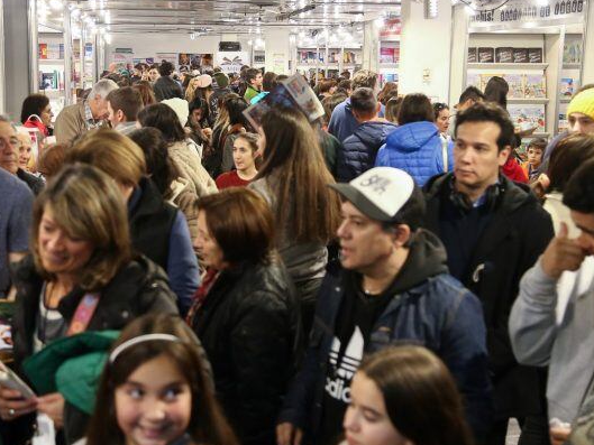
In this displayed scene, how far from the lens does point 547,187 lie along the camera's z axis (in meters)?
4.91

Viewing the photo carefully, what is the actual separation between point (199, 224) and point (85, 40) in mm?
26389

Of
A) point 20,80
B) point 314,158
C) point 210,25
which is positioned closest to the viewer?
point 314,158

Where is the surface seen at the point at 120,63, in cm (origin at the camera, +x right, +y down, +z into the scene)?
(-693, -627, 3832)

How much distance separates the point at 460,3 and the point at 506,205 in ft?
37.6

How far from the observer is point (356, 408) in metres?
2.21

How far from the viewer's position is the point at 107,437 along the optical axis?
2.22 metres

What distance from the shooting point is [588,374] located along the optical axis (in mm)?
2760

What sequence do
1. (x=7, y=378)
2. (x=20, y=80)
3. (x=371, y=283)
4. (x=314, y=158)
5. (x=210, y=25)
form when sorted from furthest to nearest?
(x=210, y=25) > (x=20, y=80) > (x=314, y=158) > (x=371, y=283) > (x=7, y=378)

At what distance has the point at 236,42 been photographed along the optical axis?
38563 mm

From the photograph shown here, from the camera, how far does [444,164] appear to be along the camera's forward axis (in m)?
5.60

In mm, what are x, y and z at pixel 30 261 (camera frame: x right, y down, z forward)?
(-750, 111, 2733)

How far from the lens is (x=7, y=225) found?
3.23 m

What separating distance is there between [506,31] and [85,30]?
55.6 feet

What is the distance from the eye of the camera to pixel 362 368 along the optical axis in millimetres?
2258

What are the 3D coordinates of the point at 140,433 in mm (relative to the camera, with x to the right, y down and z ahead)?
(-342, 463, 2140)

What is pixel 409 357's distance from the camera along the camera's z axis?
223cm

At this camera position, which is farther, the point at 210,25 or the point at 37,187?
the point at 210,25

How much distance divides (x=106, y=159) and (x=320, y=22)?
85.3 ft

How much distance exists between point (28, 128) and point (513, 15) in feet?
33.1

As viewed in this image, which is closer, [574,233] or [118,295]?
[118,295]

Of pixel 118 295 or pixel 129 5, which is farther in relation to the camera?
pixel 129 5

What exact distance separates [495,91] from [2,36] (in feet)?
17.8
